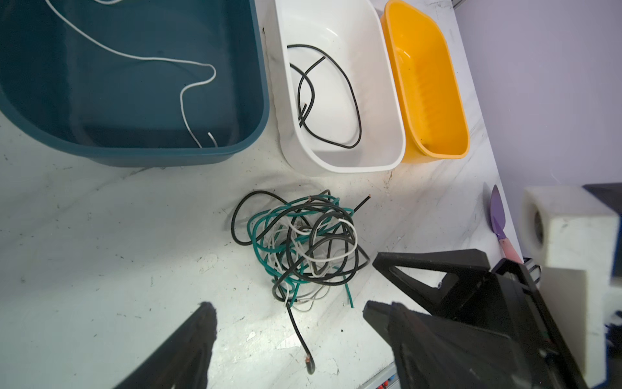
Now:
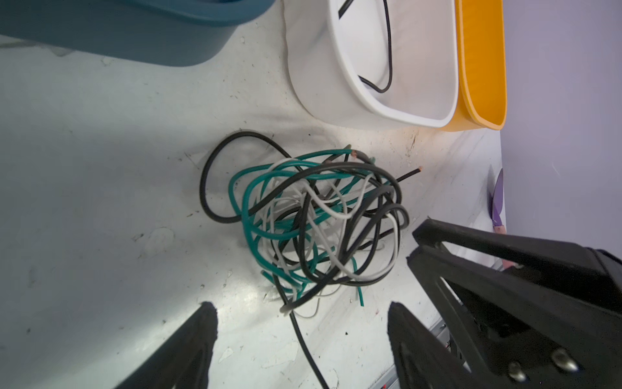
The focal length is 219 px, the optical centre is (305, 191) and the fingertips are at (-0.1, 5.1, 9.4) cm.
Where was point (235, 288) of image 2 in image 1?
[255, 290]
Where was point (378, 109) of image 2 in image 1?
[332, 170]
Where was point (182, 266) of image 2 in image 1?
[222, 276]
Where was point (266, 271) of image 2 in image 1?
[272, 277]
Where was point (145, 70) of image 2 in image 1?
[200, 167]
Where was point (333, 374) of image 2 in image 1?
[333, 362]
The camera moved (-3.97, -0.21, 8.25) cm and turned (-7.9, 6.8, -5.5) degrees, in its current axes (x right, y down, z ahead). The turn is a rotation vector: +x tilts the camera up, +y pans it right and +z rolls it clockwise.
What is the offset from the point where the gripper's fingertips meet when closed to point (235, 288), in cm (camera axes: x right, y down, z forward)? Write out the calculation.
In image 1: (255, 290)
Lens distortion: small
Corrected for the turn = (255, 290) rotated by (7.9, -6.8, 5.5) degrees = (222, 252)
Parallax in y = 252 - 288 = -36 px
Pixels from centre = 252 - 191 = 61 px
Depth = (focal length · move down - pixels from centre · move ahead) / parallax = (219 · (-0.21) - 61 · 8.25) / (-36) = (-45.99 - 503.25) / (-36) = -549.24 / (-36) = 15.3 cm
Right of the camera ≈ -4.9 cm
Down from the camera ≈ 6.3 cm
From the fingertips = (right, down, depth) - fingertips = (-4.9, 6.3, 15.3) - (-0.1, 5.1, 9.4) = (-4.8, 1.2, 5.9) cm
Between the fingers? no
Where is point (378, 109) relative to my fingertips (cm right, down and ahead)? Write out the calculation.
In image 1: (332, 170)
Lens distortion: small
Corrected for the turn = (332, 170) rotated by (7.9, -6.8, 5.5) degrees = (310, 141)
Parallax in x = 310 - 378 = -68 px
Pixels from centre = 310 - 305 = 5 px
Depth = (focal length · move right - pixels from centre · move ahead) / parallax = (219 · (-3.97) - 5 · 8.25) / (-68) = (-869.43 - 41.25) / (-68) = -910.68 / (-68) = 13.4 cm
Right of the camera ≈ 4.5 cm
Down from the camera ≈ -4.7 cm
From the fingertips = (right, down, depth) - fingertips = (4.5, -4.7, 13.4) - (-0.1, 5.1, 9.4) = (4.6, -9.8, 4.0) cm
Between the fingers? no
